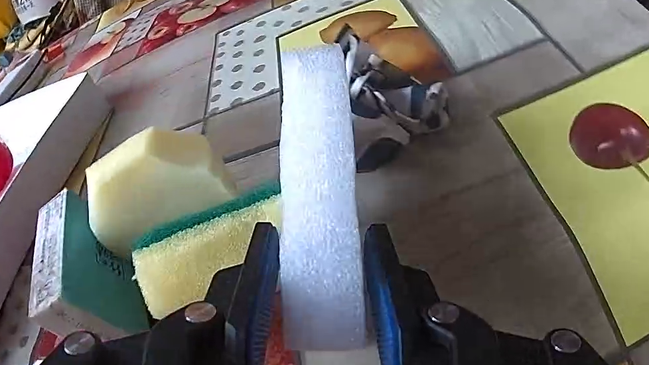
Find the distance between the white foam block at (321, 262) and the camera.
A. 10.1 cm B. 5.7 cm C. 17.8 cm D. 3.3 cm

A

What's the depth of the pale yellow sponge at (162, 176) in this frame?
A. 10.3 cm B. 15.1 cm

B

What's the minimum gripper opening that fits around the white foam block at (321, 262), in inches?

0.8 in.

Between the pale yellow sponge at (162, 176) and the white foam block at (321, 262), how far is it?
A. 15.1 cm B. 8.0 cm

B

